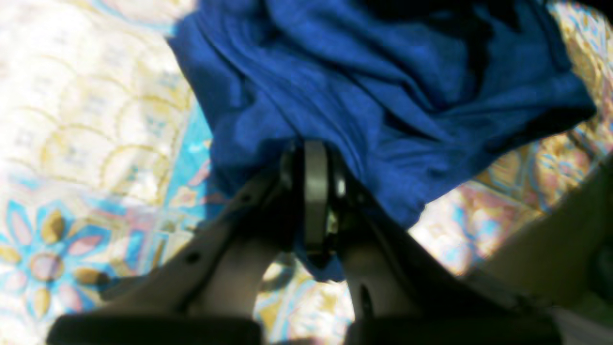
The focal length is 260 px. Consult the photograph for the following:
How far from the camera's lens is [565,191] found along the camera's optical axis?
0.236m

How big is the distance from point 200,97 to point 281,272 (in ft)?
0.391

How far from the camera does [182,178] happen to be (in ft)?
0.495

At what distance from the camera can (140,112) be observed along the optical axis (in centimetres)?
14.3

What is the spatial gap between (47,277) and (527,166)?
345 millimetres

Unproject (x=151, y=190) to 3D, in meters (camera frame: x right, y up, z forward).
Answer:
(-0.091, -0.009, 0.146)

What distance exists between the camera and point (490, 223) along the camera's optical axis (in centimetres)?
21.6

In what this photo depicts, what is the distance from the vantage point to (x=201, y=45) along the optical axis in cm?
14.0

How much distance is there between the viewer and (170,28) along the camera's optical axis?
146 millimetres

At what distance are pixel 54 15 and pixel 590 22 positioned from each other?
408 millimetres

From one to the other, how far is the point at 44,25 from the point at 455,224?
28.7 cm

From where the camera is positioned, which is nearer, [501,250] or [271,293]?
[271,293]

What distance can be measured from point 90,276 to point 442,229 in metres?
0.232

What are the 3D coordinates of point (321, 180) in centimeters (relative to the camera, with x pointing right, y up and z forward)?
(0.4, -0.2, 9.6)

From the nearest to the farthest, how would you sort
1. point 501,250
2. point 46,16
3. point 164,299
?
point 164,299
point 46,16
point 501,250

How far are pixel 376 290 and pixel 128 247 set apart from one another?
0.141 metres

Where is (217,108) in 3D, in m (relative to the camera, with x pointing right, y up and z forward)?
(-0.052, 0.037, 0.145)

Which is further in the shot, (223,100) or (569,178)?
(569,178)

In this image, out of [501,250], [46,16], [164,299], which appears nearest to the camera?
[164,299]

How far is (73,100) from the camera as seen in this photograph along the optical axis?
135mm

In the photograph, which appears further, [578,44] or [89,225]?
[578,44]

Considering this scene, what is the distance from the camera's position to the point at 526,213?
8.88 inches

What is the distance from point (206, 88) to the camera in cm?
14.4
